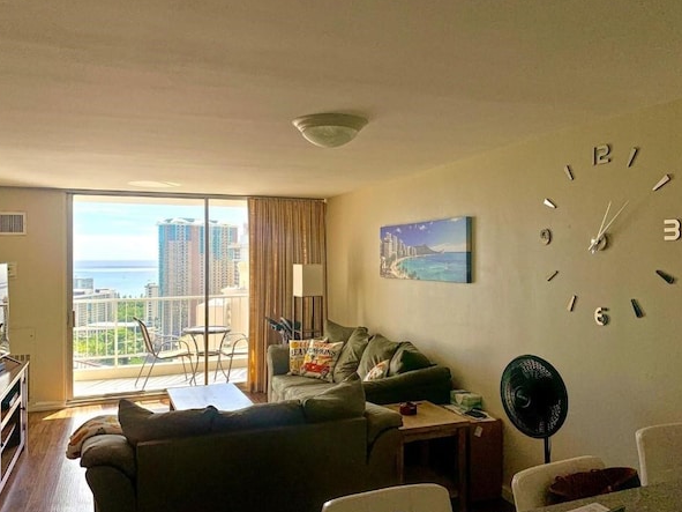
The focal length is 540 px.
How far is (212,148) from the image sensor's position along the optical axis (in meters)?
3.53

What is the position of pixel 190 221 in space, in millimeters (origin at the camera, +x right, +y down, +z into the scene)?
(-1857, -428, 6716)

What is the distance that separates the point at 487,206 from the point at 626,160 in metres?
1.13

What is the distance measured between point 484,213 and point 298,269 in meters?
2.63

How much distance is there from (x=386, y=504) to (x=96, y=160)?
338 centimetres

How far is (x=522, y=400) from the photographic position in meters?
2.54

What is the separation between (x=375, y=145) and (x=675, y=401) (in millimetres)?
2146

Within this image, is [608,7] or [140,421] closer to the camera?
[608,7]

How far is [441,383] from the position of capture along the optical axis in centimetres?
393

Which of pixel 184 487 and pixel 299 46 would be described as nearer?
pixel 299 46

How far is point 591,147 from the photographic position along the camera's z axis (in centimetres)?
287

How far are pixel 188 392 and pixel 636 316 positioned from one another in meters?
3.65

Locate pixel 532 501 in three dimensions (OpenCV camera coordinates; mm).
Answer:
(595, 760, 1652)

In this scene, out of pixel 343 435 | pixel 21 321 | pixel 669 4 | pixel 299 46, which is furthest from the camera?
pixel 21 321

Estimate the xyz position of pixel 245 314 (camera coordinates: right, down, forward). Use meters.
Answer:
(-1.31, 0.81, 7.38)

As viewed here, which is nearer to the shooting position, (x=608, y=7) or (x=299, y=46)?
(x=608, y=7)

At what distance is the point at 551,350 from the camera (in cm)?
314

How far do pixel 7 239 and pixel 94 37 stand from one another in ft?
14.9

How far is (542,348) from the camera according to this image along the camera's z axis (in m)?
3.20

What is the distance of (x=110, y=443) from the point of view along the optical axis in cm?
247

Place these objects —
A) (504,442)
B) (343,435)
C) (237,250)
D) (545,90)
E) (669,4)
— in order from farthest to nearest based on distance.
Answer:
(237,250), (504,442), (343,435), (545,90), (669,4)

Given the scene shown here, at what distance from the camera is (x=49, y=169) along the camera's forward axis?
4345 mm

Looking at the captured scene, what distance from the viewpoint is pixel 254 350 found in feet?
20.6
